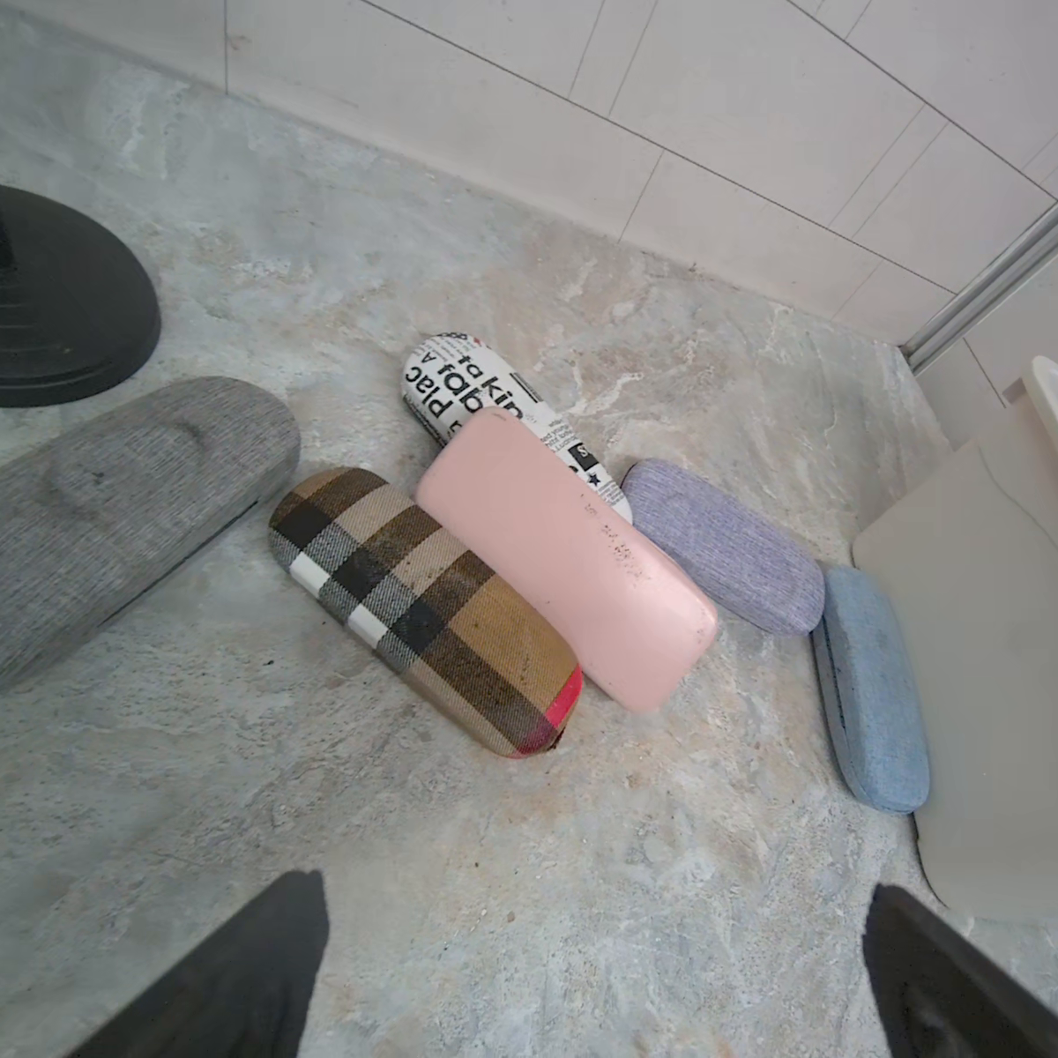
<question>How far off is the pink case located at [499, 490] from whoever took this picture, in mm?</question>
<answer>296 millimeters</answer>
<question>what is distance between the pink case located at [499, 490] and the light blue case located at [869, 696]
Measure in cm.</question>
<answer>25.9 centimeters</answer>
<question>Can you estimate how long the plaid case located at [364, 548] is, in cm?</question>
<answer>15.7 centimeters</answer>
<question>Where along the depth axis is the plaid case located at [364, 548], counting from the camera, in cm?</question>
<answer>25.9 centimeters</answer>
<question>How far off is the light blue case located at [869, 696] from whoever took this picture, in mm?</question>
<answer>371 millimeters</answer>
